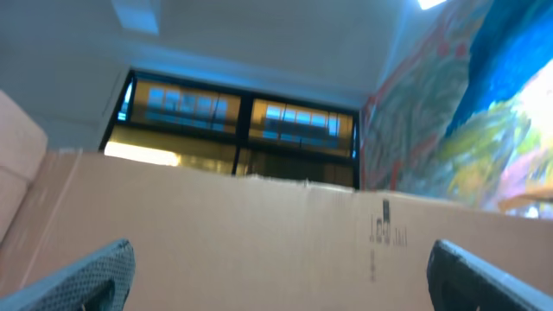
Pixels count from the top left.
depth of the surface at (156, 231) 2.3 ft.
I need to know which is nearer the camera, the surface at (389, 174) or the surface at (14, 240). The surface at (14, 240).
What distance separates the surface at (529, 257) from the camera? 2.7 ft.
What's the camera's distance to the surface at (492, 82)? 4.6 ft.
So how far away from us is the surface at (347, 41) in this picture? 7.4 ft.
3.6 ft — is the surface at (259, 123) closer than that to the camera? No.
